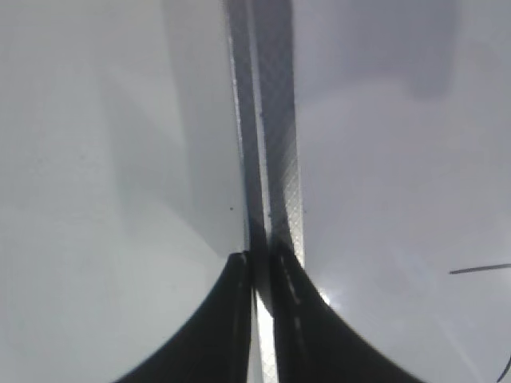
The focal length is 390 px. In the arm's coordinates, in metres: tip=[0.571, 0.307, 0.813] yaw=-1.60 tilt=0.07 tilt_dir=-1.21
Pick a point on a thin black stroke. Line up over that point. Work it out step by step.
Thin black stroke: pixel (505, 265)
Spot straight below the gripper: (259, 254)
Gap right in the image ≈ 0.092 m
Gap up in the image ≈ -0.006 m
Image right, in the arm's axes = (cos(yaw), sin(yaw)) = (cos(-1.60), sin(-1.60)) = (-0.029, -1.000)
Image up, in the arm's axes = (-sin(yaw), cos(yaw)) = (1.000, -0.029)
Move = gap right · image right + gap up · image up = 0.092 · (-0.029, -1.000) + (-0.006) · (1.000, -0.029) = (-0.009, -0.092) m
New position = tip + move = (0.571, 0.307) + (-0.009, -0.092) = (0.562, 0.215) m
Length of the move = √((-0.009)² + (-0.092)²) = 0.092 m
Lined up before the move (within 0.02 m)? 0.092 ≥ 0.02, so no
